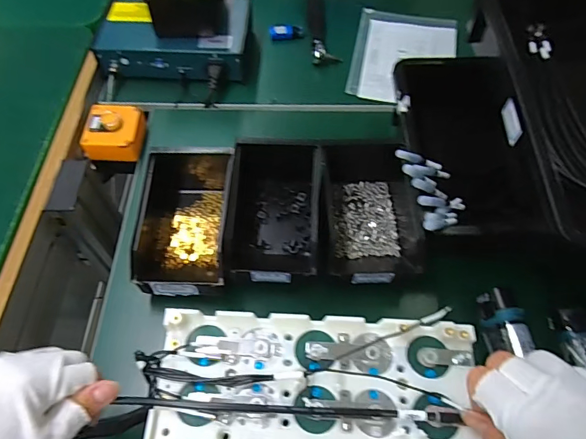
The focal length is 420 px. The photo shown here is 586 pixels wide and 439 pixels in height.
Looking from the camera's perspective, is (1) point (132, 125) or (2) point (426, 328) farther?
(1) point (132, 125)

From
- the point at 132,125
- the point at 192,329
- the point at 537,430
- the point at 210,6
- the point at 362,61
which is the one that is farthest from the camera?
the point at 362,61

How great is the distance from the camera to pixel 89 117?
59.6 centimetres

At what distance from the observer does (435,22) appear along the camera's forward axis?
789 mm

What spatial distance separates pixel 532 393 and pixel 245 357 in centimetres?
18.7

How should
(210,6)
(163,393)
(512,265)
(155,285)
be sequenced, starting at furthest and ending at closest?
(210,6) → (512,265) → (155,285) → (163,393)

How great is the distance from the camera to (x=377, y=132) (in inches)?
24.59

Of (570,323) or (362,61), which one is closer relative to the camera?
(570,323)

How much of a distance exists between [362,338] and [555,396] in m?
0.127

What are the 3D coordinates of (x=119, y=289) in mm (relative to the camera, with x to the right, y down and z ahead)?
(-210, 85, 491)

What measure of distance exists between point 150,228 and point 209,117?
0.229 metres

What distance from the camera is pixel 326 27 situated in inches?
31.26

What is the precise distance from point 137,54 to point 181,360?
52.9cm

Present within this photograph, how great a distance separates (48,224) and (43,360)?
297 mm

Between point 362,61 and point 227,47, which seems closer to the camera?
point 227,47

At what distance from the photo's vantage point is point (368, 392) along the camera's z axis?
0.301 metres

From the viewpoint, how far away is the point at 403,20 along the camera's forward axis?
0.792m

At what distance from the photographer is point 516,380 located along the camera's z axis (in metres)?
0.245

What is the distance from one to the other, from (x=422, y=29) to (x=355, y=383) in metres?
0.675

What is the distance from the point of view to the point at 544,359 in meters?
0.266

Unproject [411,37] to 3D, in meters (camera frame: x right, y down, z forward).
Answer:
(0.203, -0.312, 0.767)

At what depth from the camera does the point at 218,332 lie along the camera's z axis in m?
0.319

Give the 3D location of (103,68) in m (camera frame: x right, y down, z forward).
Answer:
(-0.299, -0.235, 0.663)
